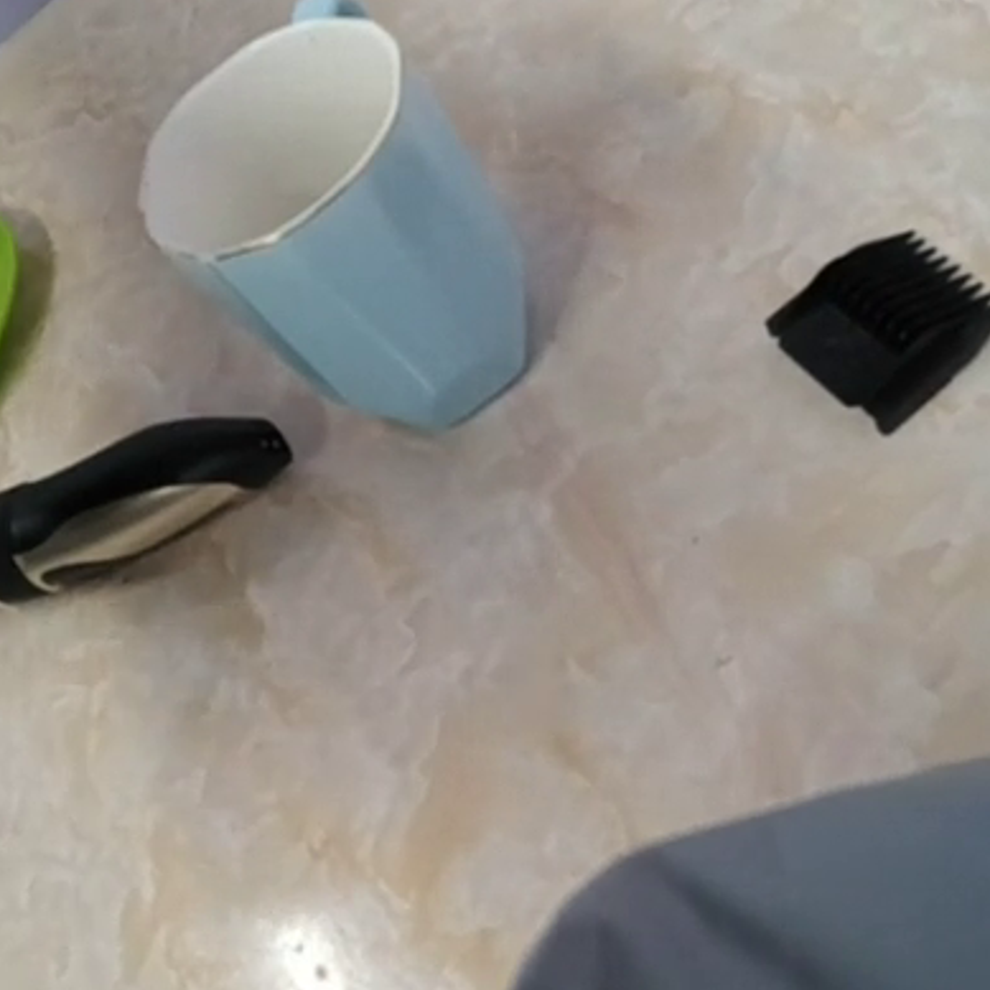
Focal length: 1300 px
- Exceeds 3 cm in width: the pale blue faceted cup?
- yes
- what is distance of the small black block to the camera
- ~33.6 cm
